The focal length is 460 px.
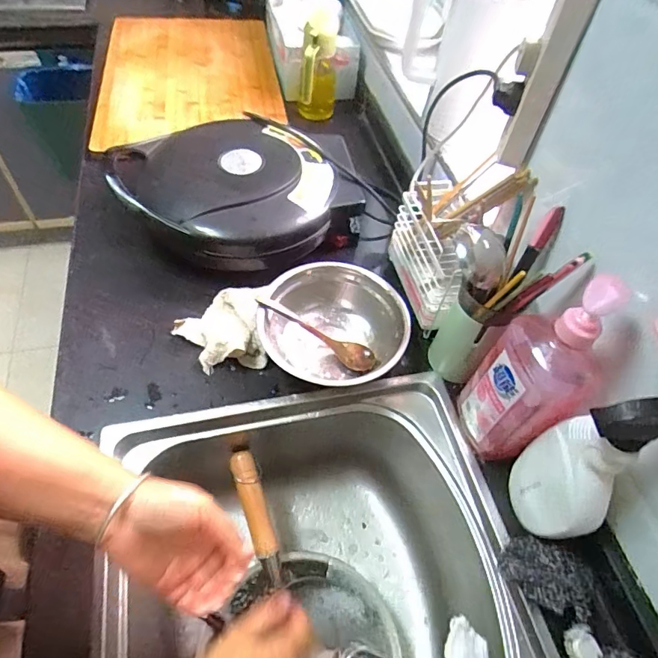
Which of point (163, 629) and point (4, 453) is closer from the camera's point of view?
point (4, 453)

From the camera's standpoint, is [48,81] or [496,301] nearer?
[496,301]

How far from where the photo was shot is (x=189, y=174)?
698 millimetres

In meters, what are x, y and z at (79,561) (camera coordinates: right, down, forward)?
(-0.255, 0.238, 0.475)

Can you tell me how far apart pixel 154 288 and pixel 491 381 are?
1.584 feet

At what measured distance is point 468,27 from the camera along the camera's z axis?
25.77 inches

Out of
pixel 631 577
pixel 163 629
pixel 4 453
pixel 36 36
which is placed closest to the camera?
pixel 4 453

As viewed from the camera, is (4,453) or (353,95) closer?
(4,453)

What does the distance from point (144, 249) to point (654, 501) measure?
2.322ft

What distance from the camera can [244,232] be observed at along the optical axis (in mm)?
637

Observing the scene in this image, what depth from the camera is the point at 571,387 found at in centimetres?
41.8

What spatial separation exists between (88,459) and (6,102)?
1347mm

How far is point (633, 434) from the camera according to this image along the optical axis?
1.142ft

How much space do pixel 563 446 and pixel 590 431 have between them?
37mm

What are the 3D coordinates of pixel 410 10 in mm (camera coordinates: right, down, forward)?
(170, -662, 963)

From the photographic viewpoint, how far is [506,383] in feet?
1.54

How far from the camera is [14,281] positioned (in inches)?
66.85

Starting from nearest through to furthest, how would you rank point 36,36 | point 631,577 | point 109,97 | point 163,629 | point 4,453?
point 4,453
point 631,577
point 163,629
point 109,97
point 36,36

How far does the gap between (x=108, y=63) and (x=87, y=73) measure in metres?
0.25

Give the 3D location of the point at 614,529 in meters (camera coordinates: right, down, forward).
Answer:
(0.274, 0.192, 0.446)

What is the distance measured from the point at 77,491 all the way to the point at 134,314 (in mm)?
354

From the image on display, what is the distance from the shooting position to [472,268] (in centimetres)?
44.4

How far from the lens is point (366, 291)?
0.64 metres
